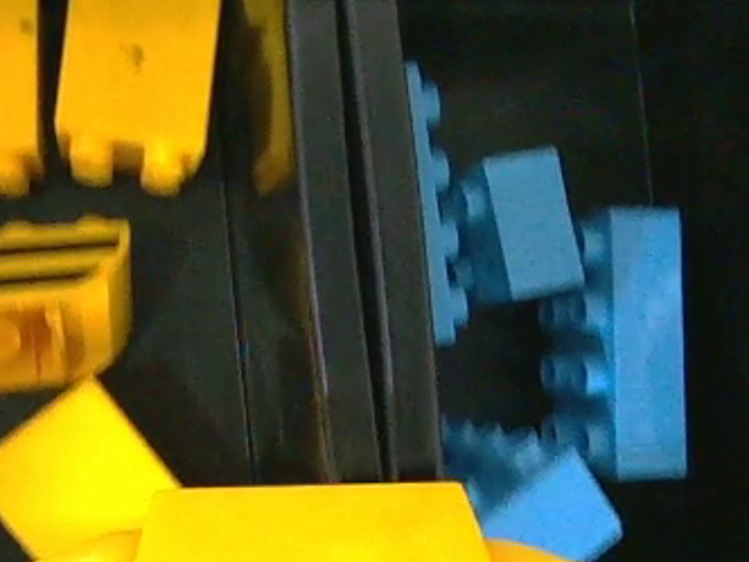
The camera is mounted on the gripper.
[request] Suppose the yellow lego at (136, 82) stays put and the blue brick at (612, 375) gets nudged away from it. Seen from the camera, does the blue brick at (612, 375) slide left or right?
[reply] Right
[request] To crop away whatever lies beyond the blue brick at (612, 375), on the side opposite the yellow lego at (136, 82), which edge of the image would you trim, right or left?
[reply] Right
